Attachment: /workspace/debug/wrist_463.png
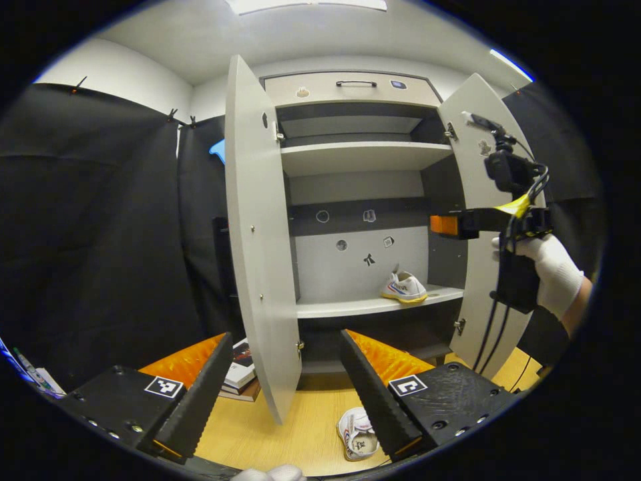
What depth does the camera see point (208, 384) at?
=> 2.9 inches
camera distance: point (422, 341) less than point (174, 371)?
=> no
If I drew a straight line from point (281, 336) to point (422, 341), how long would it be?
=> 18.5 inches
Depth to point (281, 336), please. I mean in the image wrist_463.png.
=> 12.5 inches
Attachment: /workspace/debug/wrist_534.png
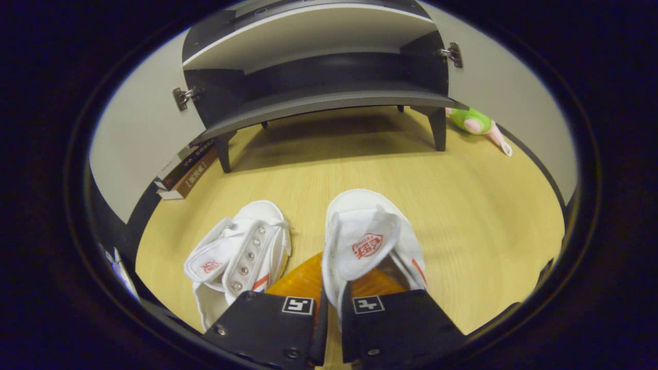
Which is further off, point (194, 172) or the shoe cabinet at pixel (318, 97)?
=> point (194, 172)
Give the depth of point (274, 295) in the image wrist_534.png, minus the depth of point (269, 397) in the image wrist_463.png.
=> -6.3 inches
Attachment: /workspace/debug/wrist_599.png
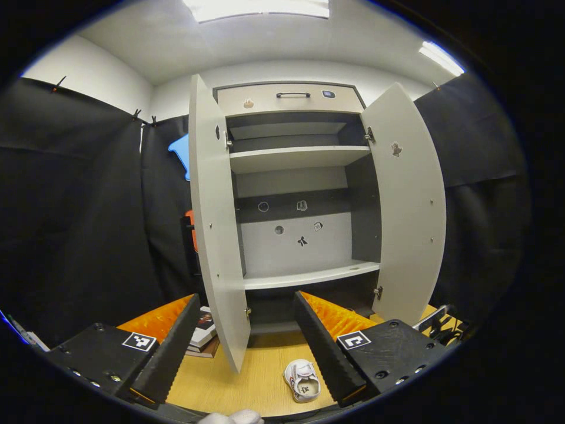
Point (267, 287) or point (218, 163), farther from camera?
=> point (267, 287)
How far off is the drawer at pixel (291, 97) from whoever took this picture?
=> 20.2 inches
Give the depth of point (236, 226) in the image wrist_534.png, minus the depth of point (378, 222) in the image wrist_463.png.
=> -22.3 inches
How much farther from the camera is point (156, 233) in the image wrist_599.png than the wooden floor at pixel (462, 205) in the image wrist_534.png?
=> 26.4 inches
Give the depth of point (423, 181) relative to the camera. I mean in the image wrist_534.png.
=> 8.9 inches
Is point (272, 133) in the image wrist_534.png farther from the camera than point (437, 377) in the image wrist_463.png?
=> yes
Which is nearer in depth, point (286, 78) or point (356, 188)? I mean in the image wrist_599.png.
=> point (356, 188)
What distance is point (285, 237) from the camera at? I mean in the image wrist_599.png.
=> 31.0 inches
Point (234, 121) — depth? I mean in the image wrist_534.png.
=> 8.8 inches
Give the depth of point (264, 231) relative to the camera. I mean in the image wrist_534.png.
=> 6.1 inches
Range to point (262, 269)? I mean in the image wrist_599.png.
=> 30.6 inches
